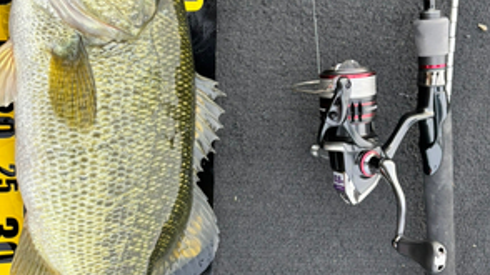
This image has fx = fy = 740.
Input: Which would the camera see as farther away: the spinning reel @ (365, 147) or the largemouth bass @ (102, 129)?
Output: Looks like the spinning reel.
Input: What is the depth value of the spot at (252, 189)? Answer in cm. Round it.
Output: The depth is 70cm.
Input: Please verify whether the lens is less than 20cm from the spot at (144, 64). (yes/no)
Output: No
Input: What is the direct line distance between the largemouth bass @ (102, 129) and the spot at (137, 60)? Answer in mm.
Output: That's roughly 54mm.
